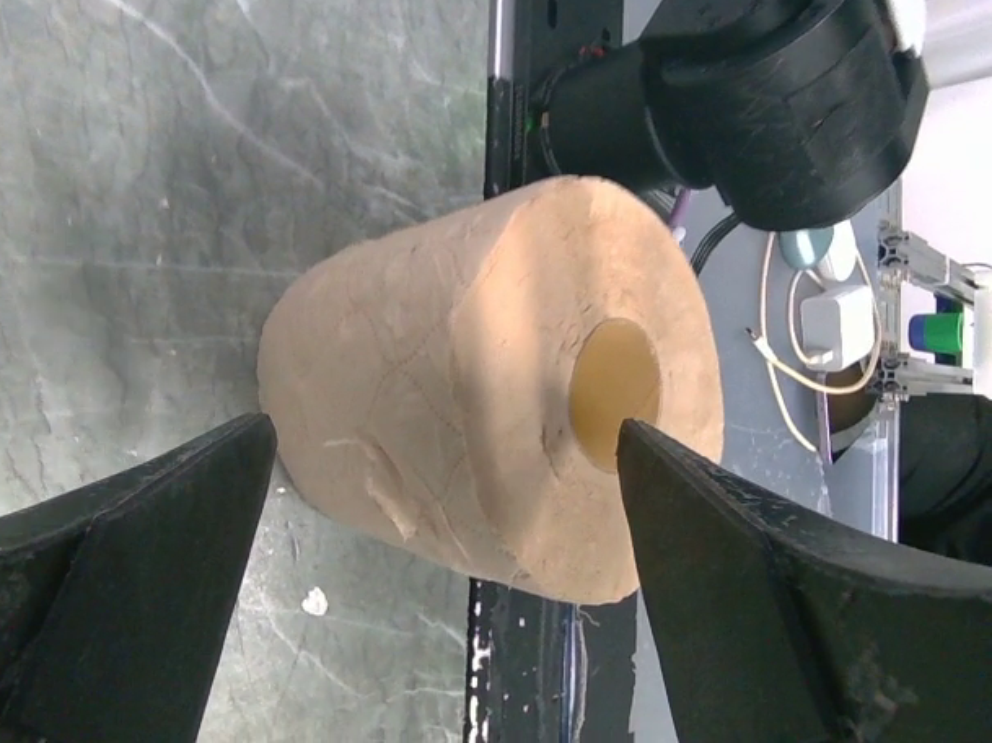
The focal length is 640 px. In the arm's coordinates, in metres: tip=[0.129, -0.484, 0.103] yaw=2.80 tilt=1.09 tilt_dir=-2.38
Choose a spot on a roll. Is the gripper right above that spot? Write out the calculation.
Roll: pixel (455, 369)
Where the gripper would land: (474, 436)
Offset right in the image ~ -0.013 m
Offset up in the image ~ 0.015 m
Image right, in the arm's axes = (cos(yaw), sin(yaw)) = (cos(2.80), sin(2.80)) = (-0.942, 0.335)
Image up, in the arm's axes = (-sin(yaw), cos(yaw)) = (-0.335, -0.942)
Move = offset right * image right + offset up * image up = -0.013 * (-0.942, 0.335) + 0.015 * (-0.335, -0.942) = (0.007, -0.018) m
Goal = tip + move = (0.129, -0.484) + (0.007, -0.018) = (0.136, -0.502) m
Length of the move = sqrt(0.007**2 + (-0.018)**2) = 0.019 m
Lined up (within 0.02 m)? 0.019 < 0.02, so yes
